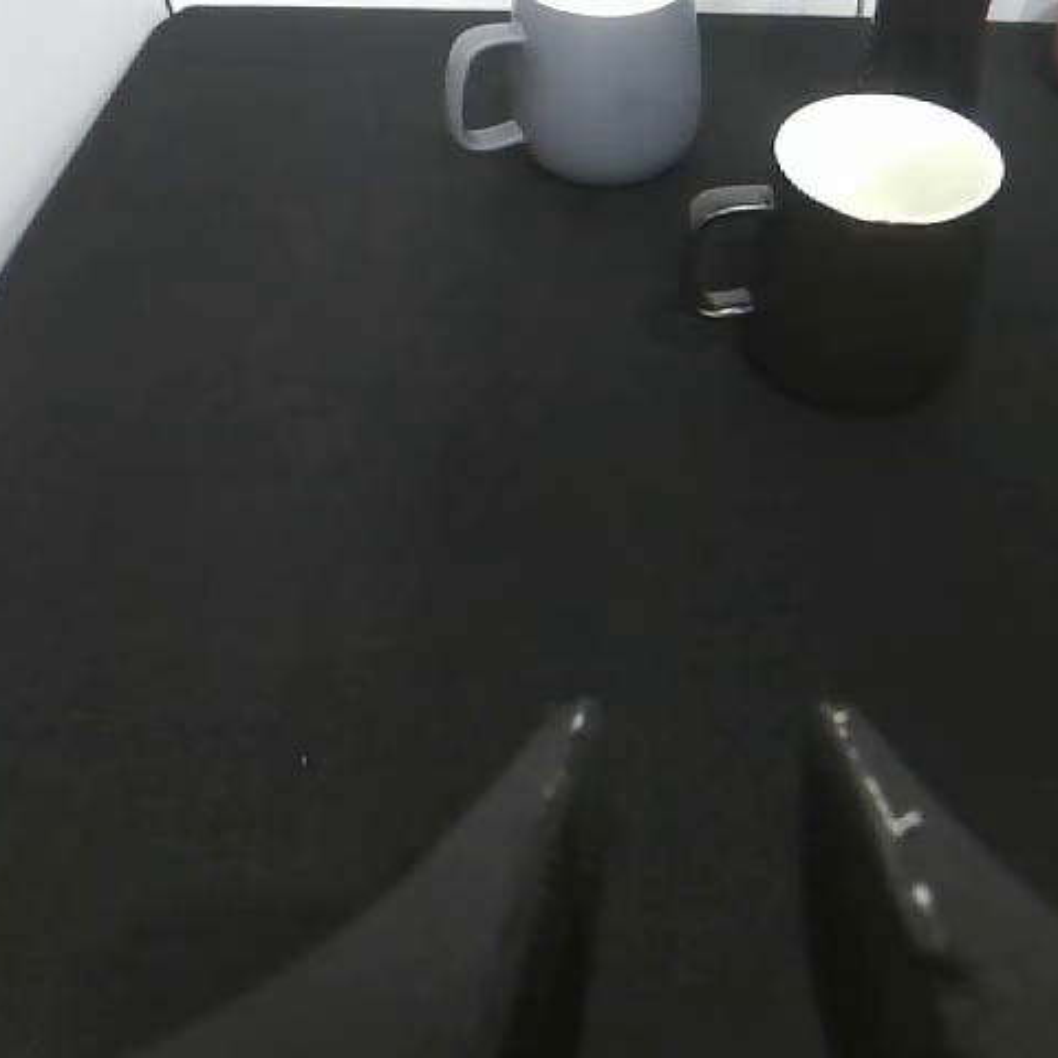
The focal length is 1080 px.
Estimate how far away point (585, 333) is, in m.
0.424
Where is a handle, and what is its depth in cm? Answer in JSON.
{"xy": [499, 34], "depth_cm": 46.1}
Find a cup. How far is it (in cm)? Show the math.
Location: (602, 87)
Endpoints: (446, 92), (699, 92)
Apparent size = 699 - 446 = 253 px
Real size ≈ 11.3 cm
Distance = focal length · real size / apparent size = 1080 · 11.3 / 253 = 48.2 cm
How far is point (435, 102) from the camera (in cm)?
53.8
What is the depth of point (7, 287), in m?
0.429
